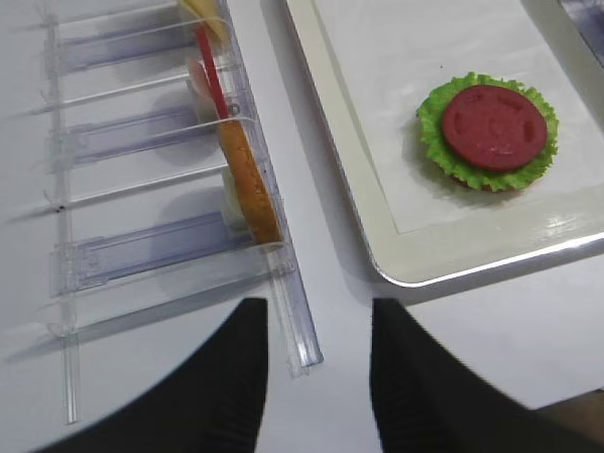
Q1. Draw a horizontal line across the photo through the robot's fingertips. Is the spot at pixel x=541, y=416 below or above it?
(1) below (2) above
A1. 1

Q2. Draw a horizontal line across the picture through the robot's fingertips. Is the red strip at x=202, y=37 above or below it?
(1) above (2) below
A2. 1

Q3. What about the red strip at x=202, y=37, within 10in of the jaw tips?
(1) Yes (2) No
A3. 2

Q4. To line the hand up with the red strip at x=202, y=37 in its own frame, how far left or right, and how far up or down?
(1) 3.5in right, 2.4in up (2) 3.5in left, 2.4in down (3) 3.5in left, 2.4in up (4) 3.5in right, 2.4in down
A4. 3

